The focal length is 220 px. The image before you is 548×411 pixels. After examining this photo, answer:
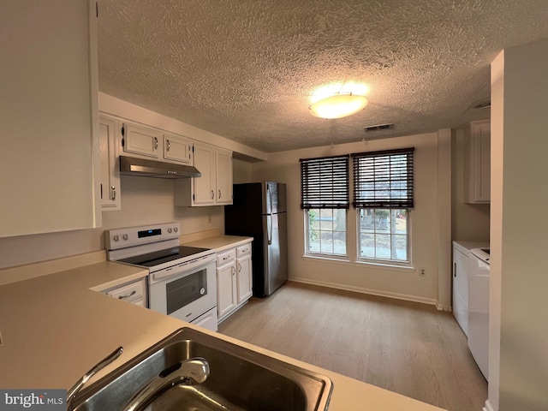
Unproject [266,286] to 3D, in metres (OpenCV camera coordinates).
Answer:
(-0.11, 1.19, 3.25)

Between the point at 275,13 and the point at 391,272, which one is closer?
the point at 275,13

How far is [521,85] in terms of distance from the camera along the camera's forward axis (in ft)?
4.18

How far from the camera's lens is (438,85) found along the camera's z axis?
172 cm

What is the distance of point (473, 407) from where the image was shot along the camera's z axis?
154cm

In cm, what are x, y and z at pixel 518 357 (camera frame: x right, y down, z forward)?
(145, 90, 131)

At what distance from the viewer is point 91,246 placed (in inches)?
77.7

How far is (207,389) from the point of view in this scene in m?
0.80

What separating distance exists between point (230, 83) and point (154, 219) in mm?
1742

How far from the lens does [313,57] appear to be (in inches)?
53.2

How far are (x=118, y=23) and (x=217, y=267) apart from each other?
2.19 m

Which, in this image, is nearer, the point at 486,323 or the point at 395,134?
the point at 486,323

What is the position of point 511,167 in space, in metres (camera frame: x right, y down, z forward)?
(1.39, -0.22, 1.30)

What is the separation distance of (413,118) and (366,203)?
1302 millimetres

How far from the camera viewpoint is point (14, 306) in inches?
44.9

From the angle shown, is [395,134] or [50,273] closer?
[50,273]

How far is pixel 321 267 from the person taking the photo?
372 centimetres

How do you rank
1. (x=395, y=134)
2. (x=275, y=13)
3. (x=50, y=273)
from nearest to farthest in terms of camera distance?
1. (x=275, y=13)
2. (x=50, y=273)
3. (x=395, y=134)

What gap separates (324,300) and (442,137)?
8.82 feet

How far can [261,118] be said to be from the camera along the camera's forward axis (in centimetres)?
238

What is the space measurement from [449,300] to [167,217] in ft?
12.2

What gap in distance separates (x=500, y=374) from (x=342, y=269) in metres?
2.24

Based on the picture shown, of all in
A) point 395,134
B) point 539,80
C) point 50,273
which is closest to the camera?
point 539,80
